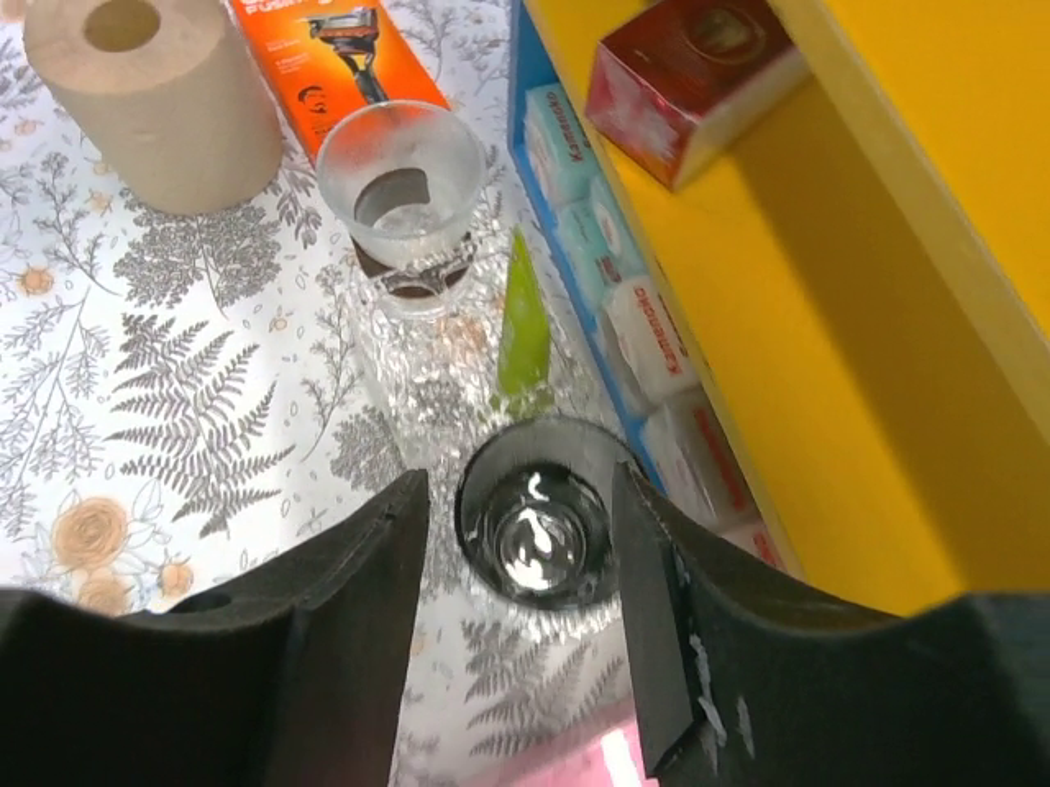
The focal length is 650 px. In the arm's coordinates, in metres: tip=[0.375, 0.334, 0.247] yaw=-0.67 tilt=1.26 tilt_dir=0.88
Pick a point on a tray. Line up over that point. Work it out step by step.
Tray: pixel (402, 384)
Going straight down, the gripper lands at: (504, 570)
Error right in the picture ~ -0.063 m
Error up in the picture ~ 0.121 m
Picture right, in the arm's axes = (cos(yaw), sin(yaw)) = (cos(-0.67), sin(-0.67)) = (0.784, -0.621)
Picture up, in the arm's axes = (-sin(yaw), cos(yaw)) = (0.621, 0.784)
Move = error right * picture right + error up * picture up = -0.063 * (0.784, -0.621) + 0.121 * (0.621, 0.784) = (0.026, 0.134) m
Target = tip + move = (0.375, 0.334) + (0.026, 0.134) = (0.401, 0.468) m
Distance to move = sqrt(0.026**2 + 0.134**2) = 0.136 m
Lined up to begin with (within 0.02 m)? 0.136 >= 0.02, so no
